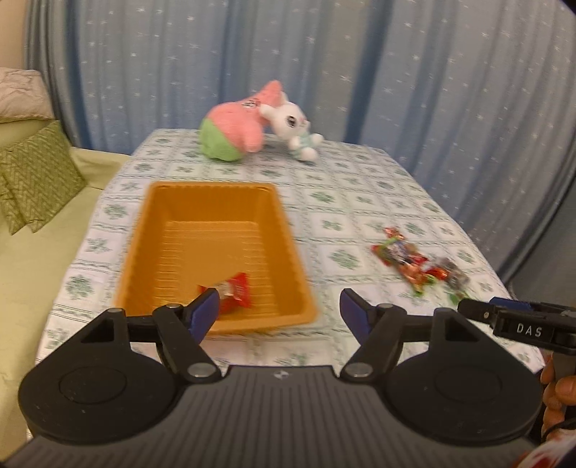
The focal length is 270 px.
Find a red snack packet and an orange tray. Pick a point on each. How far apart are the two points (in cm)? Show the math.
Red snack packet: pixel (233, 289), depth ≈ 31.1 cm
Orange tray: pixel (197, 233), depth ≈ 42.8 cm
Difference in the image plane ≈ 10.4 cm
Depth difference = 42.8 − 31.1 = 11.7 cm
Distance = √(difference in the image plane² + depth difference²) = √(10.4² + 11.7²) = 15.7 cm
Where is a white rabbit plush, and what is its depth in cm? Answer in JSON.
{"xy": [288, 122], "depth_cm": 61.6}
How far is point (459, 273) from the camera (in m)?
0.412
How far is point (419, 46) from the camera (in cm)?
66.2
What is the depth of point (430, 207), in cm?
62.1
